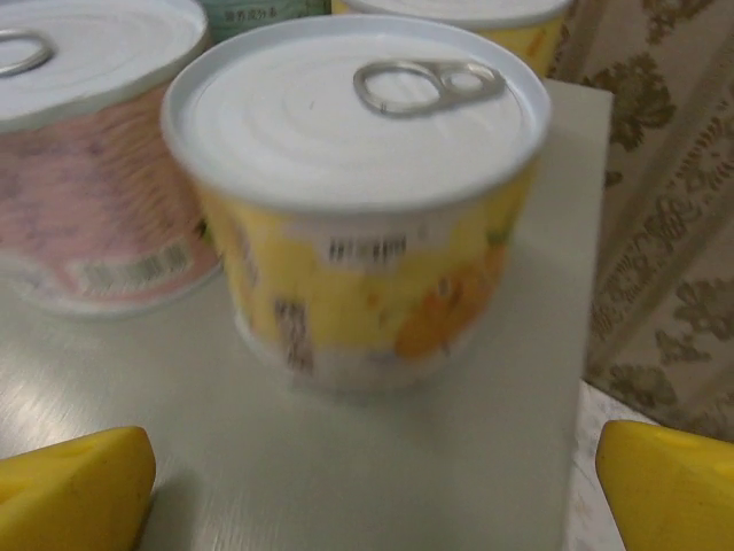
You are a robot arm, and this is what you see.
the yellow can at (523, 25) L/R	right
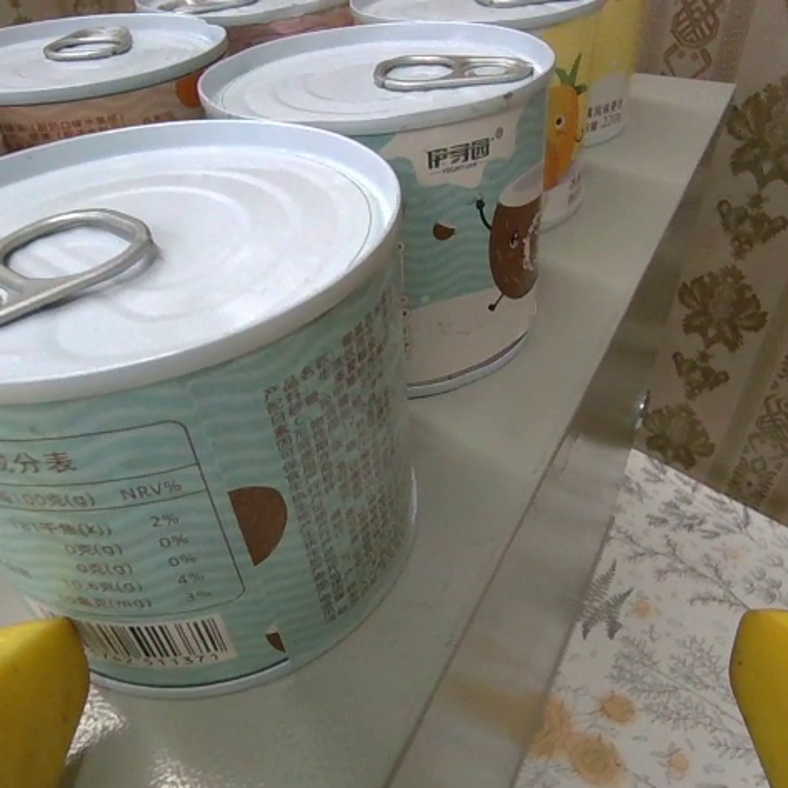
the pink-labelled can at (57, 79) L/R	left
